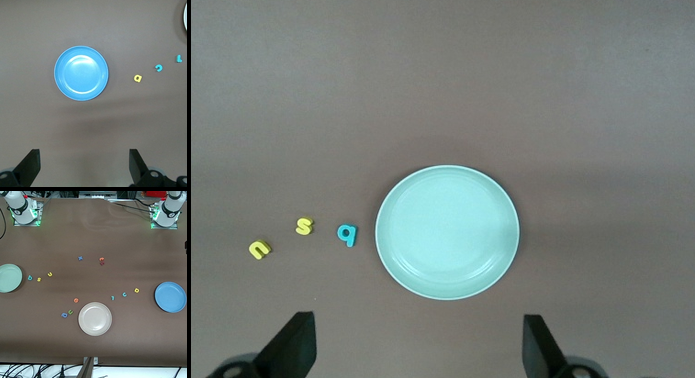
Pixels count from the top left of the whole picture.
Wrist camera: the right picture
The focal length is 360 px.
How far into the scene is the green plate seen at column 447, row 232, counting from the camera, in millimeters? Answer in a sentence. In this image, the depth of the green plate seen at column 447, row 232 is roughly 511 mm.
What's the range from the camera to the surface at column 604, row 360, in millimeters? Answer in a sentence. The distance from the camera to the surface at column 604, row 360 is 569 mm.
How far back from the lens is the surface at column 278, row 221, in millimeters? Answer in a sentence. In this image, the depth of the surface at column 278, row 221 is roughly 509 mm.
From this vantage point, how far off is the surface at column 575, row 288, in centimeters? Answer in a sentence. In this image, the depth of the surface at column 575, row 288 is roughly 53.8 cm.
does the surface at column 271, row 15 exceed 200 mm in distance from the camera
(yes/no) yes
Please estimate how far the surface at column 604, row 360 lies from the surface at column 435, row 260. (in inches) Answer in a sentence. The straight-line distance between the surface at column 604, row 360 and the surface at column 435, row 260 is 13.0 in.
